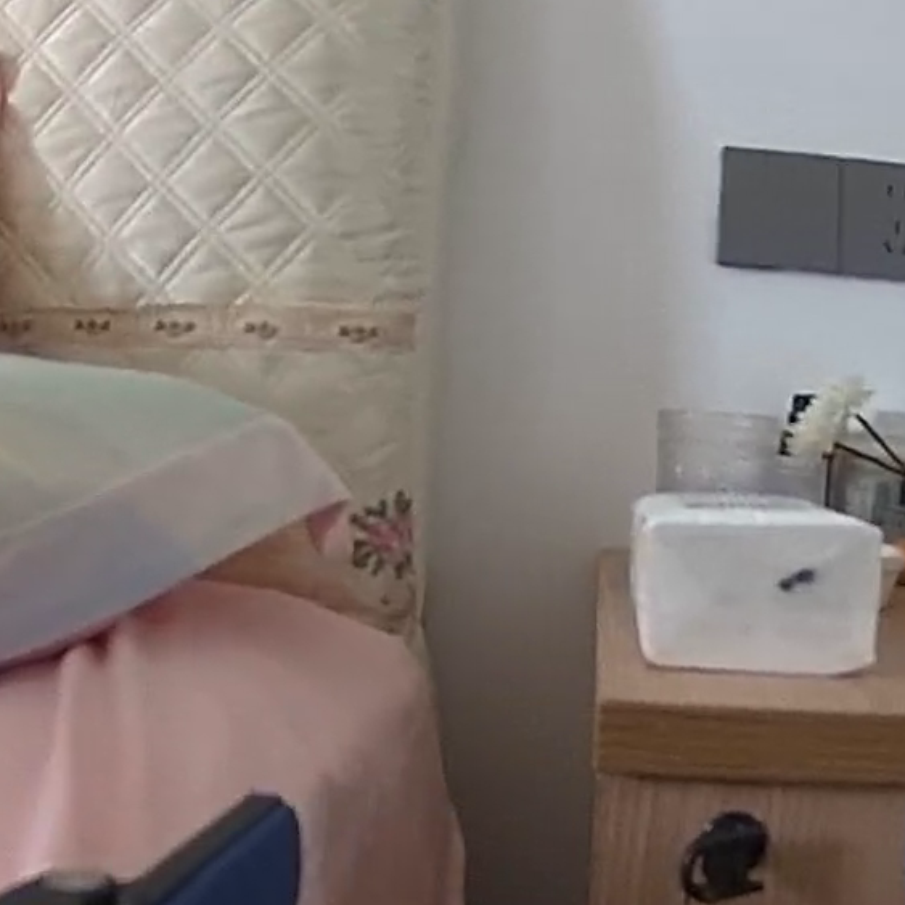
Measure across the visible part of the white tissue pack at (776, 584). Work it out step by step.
True span ≈ 9.2 cm
Edges: (630, 576), (882, 591)
Apparent span = √((882 − 630)² + (591 − 576)²) = 252 px
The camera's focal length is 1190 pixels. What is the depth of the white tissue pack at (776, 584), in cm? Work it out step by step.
Depth = focal length × true span / apparent span = 1190 × 9.2 / 252 = 43.4 cm
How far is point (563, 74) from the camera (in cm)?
79.5
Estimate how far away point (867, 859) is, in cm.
39.5
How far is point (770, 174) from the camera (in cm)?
80.3
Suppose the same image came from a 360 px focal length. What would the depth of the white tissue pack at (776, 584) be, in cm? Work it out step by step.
Depth = focal length × true span / apparent span = 360 × 9.2 / 252 = 13.1 cm
